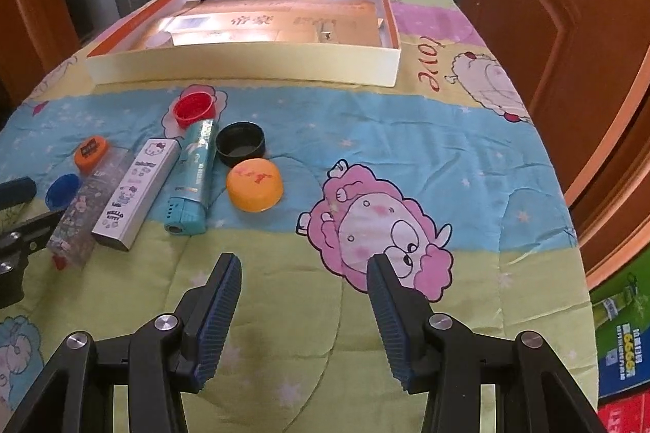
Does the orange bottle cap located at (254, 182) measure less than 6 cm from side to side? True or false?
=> True
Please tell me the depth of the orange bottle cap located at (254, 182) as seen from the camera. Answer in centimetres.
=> 16.2 cm
